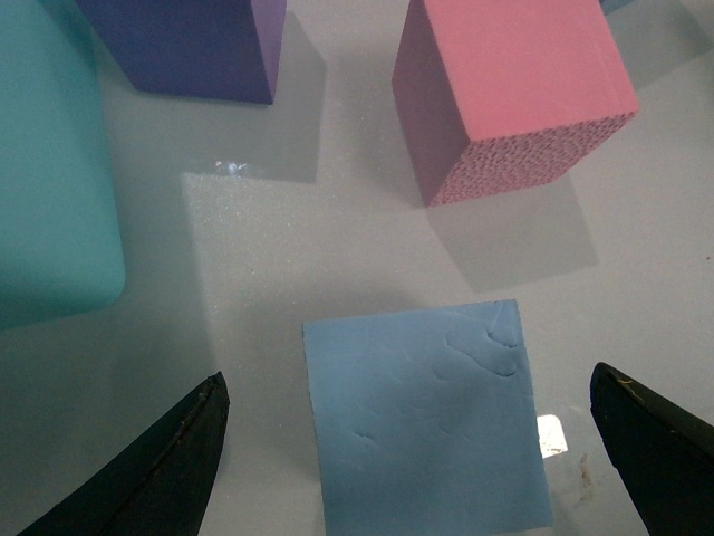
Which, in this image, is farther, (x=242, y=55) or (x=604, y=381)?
(x=242, y=55)

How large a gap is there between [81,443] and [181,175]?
0.11 m

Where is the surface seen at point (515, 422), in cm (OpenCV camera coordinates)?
(4.1, 3.9, 11.5)

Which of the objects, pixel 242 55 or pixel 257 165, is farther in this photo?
pixel 257 165

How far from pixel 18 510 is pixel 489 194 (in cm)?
22.0

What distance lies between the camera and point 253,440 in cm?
17.0

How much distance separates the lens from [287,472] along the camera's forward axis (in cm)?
16.9

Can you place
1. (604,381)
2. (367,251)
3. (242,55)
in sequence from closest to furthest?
(604,381) < (242,55) < (367,251)

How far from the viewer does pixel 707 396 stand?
187 millimetres

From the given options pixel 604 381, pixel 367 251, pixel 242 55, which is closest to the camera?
pixel 604 381

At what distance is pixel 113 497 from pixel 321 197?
0.476ft

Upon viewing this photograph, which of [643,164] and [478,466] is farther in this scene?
[643,164]

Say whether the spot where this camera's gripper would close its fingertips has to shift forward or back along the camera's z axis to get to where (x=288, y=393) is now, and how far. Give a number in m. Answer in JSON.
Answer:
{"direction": "forward", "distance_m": 0.073}

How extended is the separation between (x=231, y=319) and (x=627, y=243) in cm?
17.6

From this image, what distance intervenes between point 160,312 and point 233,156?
0.07 meters

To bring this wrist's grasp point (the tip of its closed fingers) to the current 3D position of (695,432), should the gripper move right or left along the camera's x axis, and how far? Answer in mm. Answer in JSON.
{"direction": "right", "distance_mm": 49}

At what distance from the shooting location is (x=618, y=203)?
7.96 inches

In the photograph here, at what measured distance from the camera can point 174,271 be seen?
0.18 m

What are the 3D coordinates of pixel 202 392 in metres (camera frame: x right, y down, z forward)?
(-0.031, 0.024, 0.090)

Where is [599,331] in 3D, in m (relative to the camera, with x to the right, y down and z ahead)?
(0.104, 0.024, 0.189)

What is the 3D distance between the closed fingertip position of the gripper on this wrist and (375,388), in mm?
16

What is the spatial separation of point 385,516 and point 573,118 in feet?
0.41

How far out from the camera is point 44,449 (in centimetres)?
16.4

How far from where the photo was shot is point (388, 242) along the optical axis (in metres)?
0.19

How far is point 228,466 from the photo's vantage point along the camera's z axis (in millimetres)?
168

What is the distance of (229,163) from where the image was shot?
19.2cm

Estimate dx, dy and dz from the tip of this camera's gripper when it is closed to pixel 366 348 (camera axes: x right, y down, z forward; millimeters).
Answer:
(-6, -2, 15)
